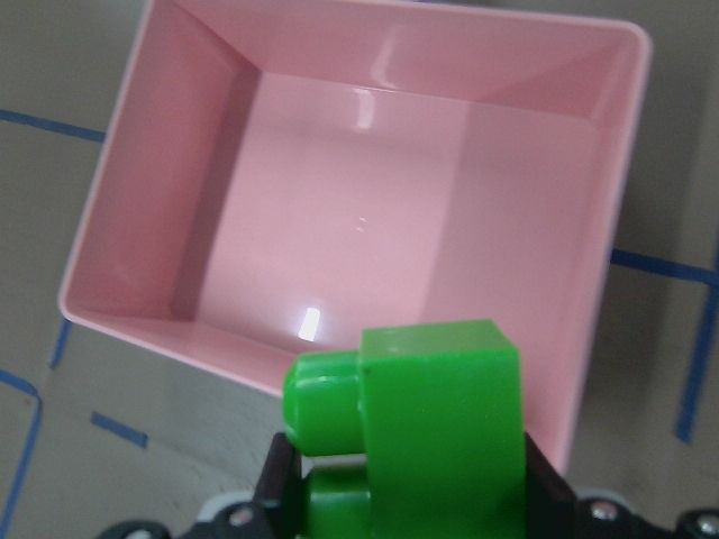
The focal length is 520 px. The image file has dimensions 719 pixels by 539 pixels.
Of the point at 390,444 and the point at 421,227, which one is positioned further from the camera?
the point at 421,227

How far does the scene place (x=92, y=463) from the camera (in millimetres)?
444

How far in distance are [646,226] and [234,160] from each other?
31.8 cm

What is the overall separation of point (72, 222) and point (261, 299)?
8.30 inches

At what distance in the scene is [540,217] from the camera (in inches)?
14.44

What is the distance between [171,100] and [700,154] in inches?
14.90

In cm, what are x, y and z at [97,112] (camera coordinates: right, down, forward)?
(-25.1, -14.9, 49.4)

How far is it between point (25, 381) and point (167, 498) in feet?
0.594

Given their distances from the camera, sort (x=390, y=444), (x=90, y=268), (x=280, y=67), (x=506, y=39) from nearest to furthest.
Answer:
(x=390, y=444)
(x=506, y=39)
(x=90, y=268)
(x=280, y=67)

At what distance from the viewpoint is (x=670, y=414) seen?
331mm

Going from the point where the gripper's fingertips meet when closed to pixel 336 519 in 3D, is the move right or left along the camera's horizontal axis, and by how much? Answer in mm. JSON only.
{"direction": "left", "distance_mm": 18}

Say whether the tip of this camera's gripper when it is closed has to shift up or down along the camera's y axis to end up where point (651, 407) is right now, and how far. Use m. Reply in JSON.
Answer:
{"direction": "down", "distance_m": 0.031}

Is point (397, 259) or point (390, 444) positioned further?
point (397, 259)

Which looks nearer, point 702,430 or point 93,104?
point 702,430

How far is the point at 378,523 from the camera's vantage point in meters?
0.133

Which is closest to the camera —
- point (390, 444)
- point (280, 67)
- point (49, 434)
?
point (390, 444)

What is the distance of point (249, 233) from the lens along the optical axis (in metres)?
0.427

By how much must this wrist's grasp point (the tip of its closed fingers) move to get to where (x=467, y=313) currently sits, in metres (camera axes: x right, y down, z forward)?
(0.064, -0.026, 0.211)

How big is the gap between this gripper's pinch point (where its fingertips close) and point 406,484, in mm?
30

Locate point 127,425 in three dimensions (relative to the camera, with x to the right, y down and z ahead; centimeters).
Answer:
(-19.7, 13.1, 43.9)

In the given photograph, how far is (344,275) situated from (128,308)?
16.7 cm

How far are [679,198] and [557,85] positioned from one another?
110mm

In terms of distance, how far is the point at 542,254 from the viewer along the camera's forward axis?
14.30 inches

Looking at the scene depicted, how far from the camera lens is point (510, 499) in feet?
0.423

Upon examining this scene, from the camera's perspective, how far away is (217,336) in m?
0.406

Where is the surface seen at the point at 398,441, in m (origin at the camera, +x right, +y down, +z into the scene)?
(0.009, 0.043, 0.129)

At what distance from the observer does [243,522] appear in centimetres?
10.6
